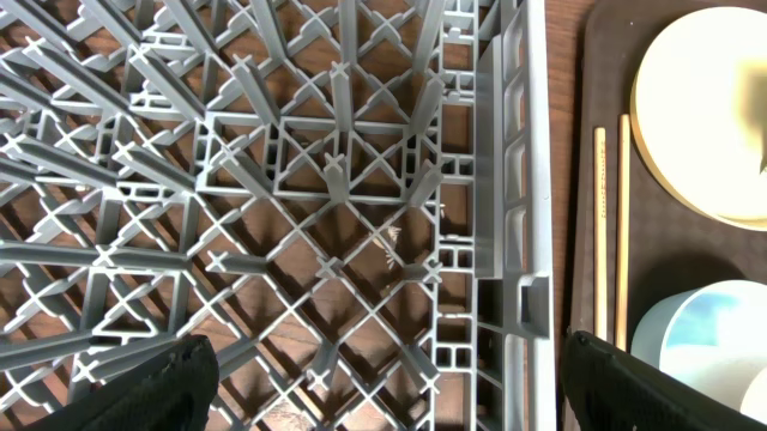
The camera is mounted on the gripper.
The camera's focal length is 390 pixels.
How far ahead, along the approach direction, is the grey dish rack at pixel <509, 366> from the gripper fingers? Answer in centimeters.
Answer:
8.7 cm or so.
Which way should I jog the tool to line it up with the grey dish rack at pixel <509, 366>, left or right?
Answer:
Right for the grey dish rack at pixel <509, 366>.
